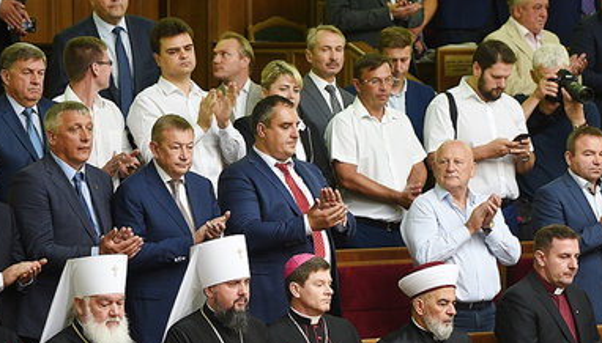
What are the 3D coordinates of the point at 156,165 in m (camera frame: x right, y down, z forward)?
(-0.67, -0.03, 15.31)

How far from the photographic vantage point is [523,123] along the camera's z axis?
1831 cm

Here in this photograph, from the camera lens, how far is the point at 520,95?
19.8 m

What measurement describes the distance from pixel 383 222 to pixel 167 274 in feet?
9.29

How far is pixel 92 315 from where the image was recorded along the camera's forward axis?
1315 centimetres

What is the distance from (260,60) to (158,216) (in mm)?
8504

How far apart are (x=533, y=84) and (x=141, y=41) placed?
258 cm

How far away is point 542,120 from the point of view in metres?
19.0

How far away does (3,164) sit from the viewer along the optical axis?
15963 millimetres

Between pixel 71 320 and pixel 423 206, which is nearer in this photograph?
pixel 71 320

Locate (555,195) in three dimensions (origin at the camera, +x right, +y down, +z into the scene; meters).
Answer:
(1.27, 0.12, 16.31)

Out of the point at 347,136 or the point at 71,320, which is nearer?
the point at 71,320

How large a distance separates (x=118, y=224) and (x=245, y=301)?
1787mm

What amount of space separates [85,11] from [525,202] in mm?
7193

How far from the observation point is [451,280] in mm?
14249

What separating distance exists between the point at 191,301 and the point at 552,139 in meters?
5.58

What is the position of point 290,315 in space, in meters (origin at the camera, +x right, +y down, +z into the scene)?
(-0.04, 0.62, 14.06)

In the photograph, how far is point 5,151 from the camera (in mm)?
15955

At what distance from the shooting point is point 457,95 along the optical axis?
1831 cm

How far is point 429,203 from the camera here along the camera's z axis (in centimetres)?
1576
